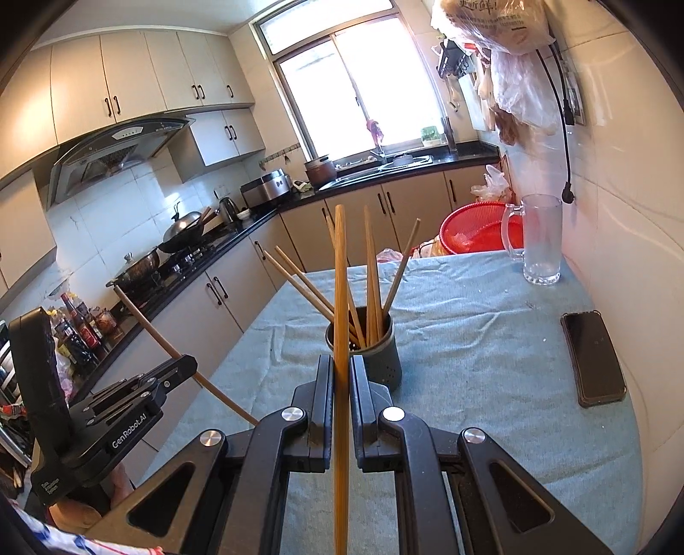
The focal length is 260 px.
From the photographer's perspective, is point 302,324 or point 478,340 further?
point 302,324

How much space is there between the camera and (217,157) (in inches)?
58.58

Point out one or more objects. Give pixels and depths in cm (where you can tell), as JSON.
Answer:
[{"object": "lighter chopstick", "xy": [341, 299], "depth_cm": 13.2}, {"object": "red basket", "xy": [483, 226], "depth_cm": 85.2}, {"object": "black phone", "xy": [594, 359]}, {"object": "glass mug", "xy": [541, 239]}]

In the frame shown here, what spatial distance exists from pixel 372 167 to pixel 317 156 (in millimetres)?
520

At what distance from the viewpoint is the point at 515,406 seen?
23.7 cm

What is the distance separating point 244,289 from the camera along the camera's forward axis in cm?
137.6

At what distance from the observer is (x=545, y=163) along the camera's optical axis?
1.746 ft

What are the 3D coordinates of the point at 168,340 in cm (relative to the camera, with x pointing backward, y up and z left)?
(-92.9, -18.9, 71.5)

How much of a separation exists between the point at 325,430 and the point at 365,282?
52.2 centimetres

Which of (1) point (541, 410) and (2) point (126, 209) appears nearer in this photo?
(1) point (541, 410)

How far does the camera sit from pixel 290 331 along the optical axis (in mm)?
523

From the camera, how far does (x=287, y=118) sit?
1754 mm

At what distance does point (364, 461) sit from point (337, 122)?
2220mm

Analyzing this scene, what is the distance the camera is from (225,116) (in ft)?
4.958

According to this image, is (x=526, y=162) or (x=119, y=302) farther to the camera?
(x=119, y=302)

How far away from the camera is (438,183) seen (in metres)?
1.262

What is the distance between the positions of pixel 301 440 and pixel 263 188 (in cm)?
176.6

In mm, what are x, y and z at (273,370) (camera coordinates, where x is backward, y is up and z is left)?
(-438, -133, 113)
